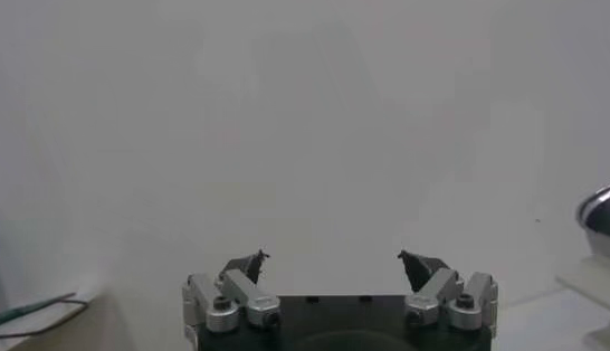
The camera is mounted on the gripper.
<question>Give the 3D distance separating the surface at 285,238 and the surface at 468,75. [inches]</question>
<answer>Roughly 16 inches</answer>
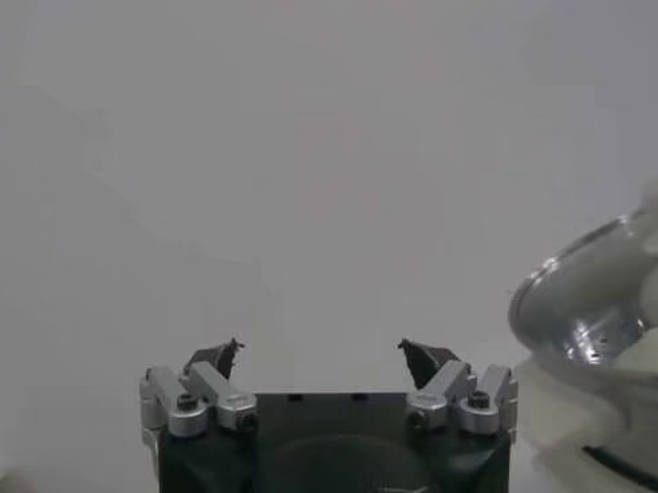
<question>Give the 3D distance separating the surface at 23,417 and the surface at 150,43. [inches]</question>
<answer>Roughly 21 inches</answer>
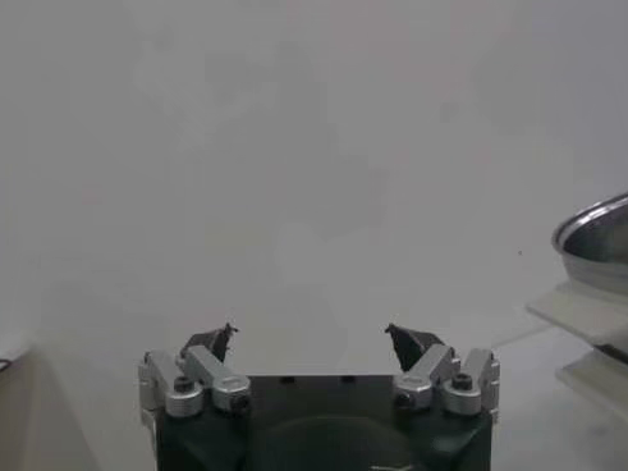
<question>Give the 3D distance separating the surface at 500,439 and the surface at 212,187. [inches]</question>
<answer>Roughly 19 inches</answer>
